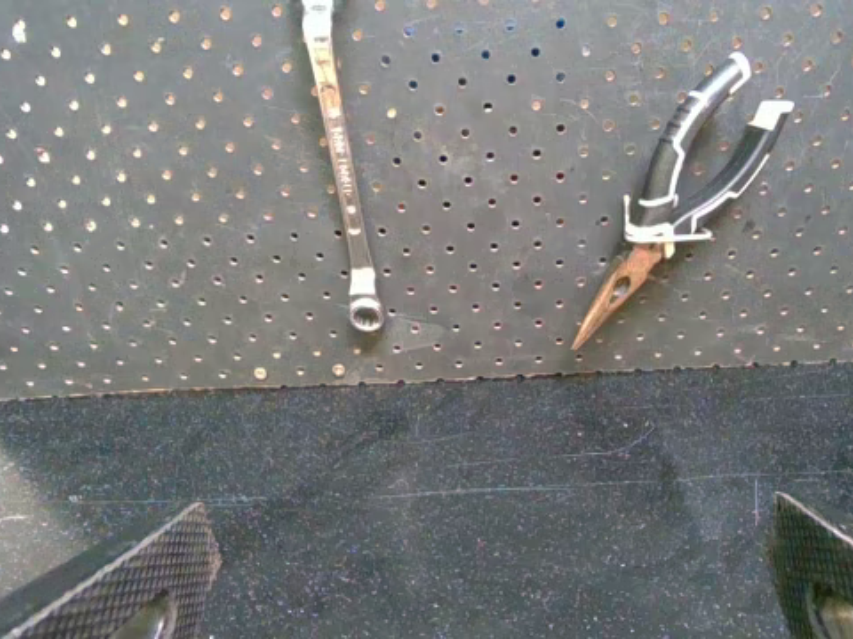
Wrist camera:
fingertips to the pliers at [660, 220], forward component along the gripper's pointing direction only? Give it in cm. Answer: 22.5 cm
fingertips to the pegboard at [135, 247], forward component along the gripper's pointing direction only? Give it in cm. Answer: 24.0 cm
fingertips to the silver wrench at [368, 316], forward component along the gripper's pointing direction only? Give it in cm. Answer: 23.8 cm
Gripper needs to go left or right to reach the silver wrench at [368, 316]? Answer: Left
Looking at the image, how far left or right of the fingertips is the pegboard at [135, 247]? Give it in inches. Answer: 8.6 in left
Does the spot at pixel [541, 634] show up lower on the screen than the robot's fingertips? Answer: Yes
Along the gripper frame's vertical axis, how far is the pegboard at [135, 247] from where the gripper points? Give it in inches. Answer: 1.5 in down
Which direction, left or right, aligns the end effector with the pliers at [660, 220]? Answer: Right
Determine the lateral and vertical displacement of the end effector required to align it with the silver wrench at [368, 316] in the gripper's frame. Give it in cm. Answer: 8.1 cm left; 7.9 cm down
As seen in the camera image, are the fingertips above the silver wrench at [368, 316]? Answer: No
